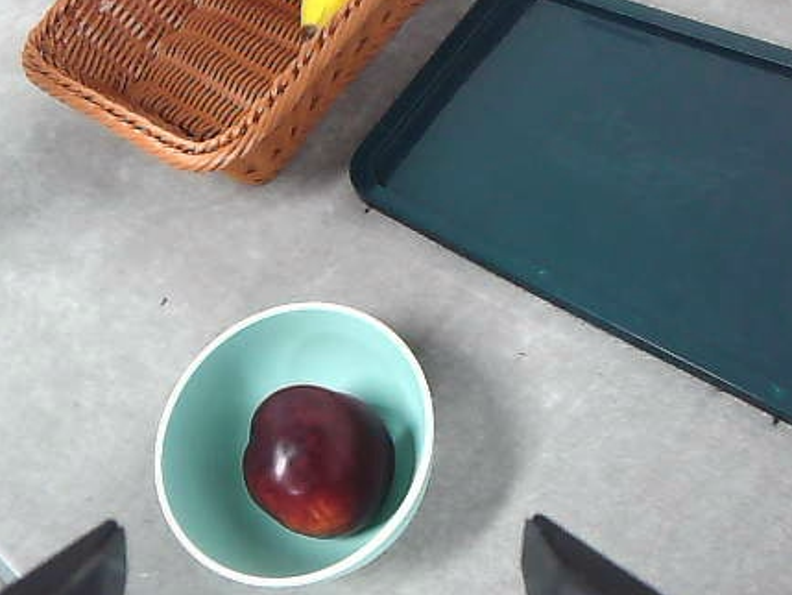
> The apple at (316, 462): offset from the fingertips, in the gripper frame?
Left: 0.2 cm, down: 8.8 cm and forward: 18.2 cm
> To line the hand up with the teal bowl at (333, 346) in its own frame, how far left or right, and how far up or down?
Right: 0.5 cm and down: 6.2 cm
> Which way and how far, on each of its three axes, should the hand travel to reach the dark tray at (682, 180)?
Right: 16.6 cm, up: 0.4 cm and forward: 28.2 cm
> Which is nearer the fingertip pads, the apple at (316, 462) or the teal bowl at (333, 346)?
The apple
